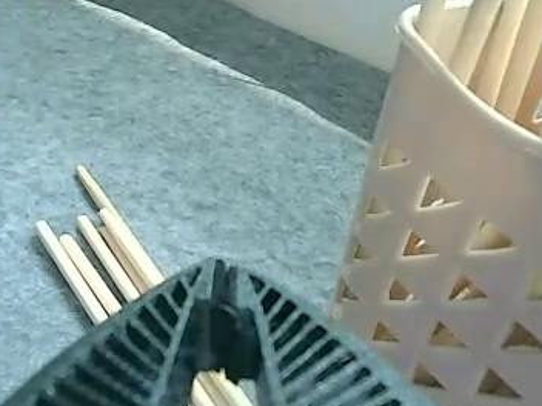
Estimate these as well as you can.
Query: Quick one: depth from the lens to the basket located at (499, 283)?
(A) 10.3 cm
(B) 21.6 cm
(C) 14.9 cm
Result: C
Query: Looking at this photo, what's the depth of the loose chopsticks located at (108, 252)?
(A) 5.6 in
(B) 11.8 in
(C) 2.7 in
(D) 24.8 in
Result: B
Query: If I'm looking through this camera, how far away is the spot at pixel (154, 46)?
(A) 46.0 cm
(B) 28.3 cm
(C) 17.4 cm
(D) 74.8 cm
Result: A
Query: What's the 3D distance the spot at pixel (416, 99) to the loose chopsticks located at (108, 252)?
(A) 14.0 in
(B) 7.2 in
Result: B
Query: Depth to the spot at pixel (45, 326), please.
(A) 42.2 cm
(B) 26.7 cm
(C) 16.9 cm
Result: B
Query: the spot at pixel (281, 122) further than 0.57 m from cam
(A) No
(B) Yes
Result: A
